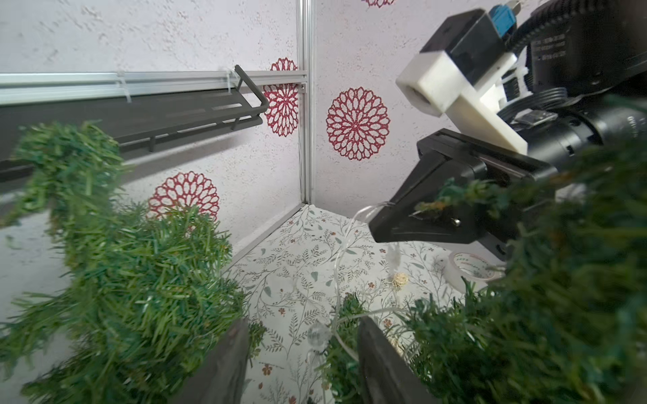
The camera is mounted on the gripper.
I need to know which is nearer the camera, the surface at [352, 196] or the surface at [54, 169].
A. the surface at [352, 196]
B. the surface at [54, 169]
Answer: B
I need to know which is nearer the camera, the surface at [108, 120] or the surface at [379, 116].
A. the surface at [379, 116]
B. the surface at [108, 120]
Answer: B
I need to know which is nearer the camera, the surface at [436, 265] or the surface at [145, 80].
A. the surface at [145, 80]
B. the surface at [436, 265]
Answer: A
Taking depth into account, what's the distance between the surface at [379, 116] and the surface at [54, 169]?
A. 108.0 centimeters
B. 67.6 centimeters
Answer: B
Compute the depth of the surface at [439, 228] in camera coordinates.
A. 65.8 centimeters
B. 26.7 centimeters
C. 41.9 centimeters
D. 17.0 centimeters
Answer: D
